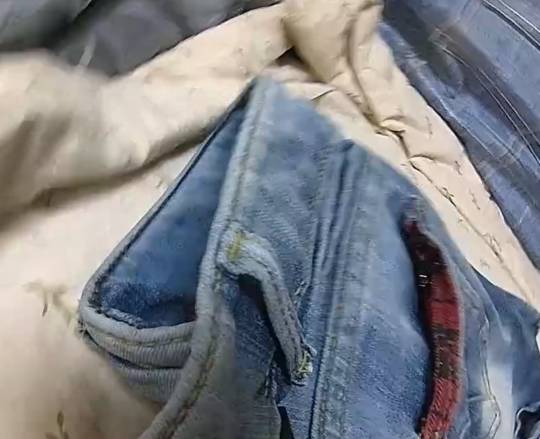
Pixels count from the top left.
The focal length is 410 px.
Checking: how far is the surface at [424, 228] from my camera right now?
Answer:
17.3 centimeters
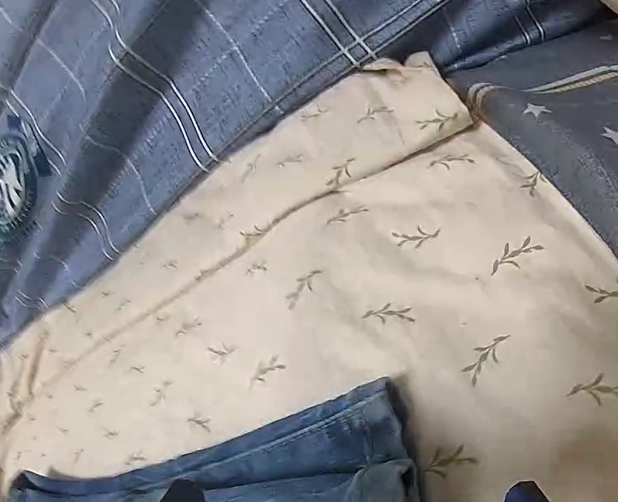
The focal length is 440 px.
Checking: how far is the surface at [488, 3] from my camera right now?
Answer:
29.8 centimeters
